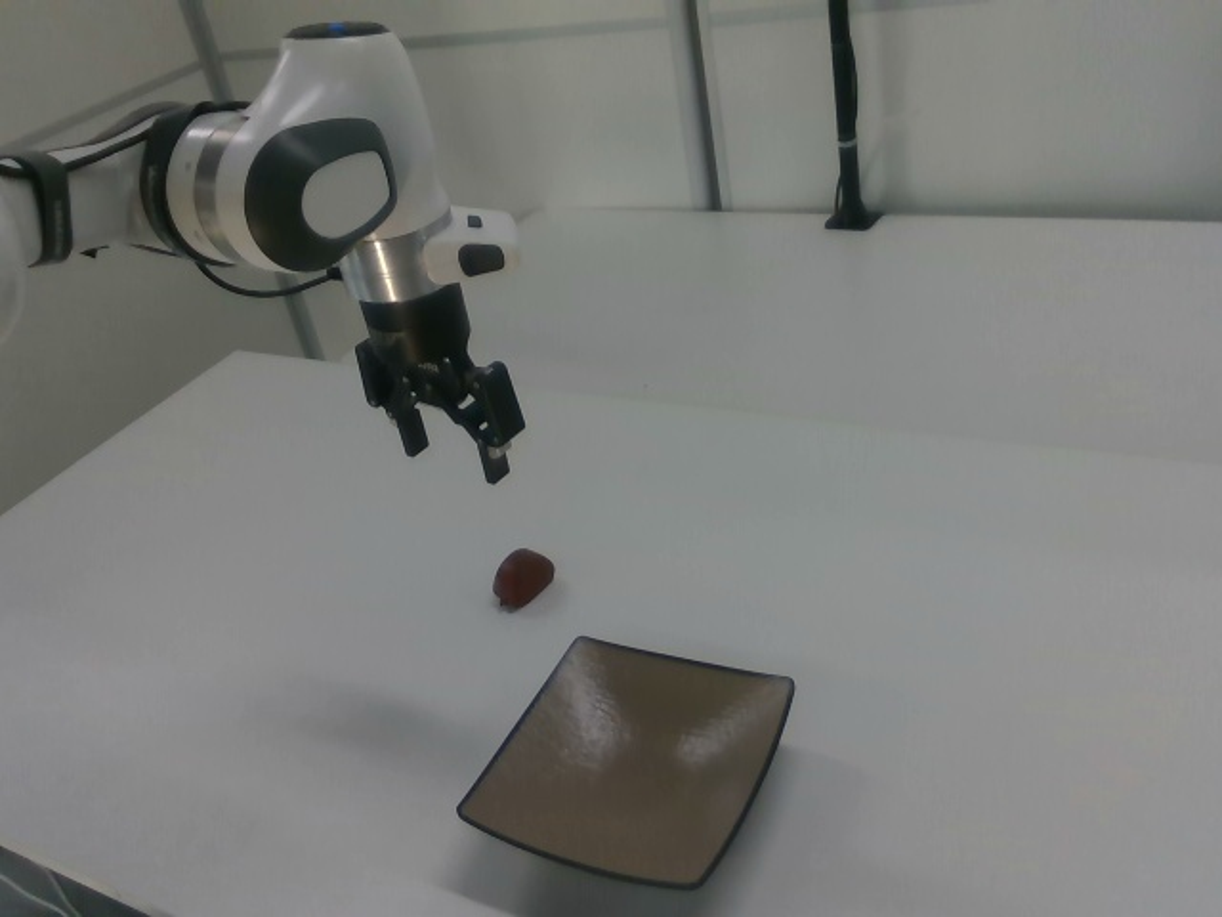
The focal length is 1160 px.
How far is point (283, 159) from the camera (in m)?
0.69
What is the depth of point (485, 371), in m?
0.85
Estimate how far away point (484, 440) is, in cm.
88.4
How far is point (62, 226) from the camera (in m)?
0.69
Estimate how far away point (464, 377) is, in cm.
86.8
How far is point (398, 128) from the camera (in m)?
0.76
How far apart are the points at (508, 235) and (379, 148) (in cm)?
12.0
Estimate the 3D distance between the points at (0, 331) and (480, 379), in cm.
34.9
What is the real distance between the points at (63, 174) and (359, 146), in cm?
17.5
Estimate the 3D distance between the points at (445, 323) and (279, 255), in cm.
16.3
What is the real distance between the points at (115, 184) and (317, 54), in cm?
15.1
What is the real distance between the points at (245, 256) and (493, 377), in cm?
20.5
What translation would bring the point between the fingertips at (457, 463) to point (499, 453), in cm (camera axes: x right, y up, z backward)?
3.9, 0.8, 4.8
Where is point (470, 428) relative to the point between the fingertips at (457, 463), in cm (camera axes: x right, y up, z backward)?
1.8, 2.7, 6.0
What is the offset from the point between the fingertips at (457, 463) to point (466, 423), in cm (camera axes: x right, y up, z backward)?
1.6, 3.1, 6.3
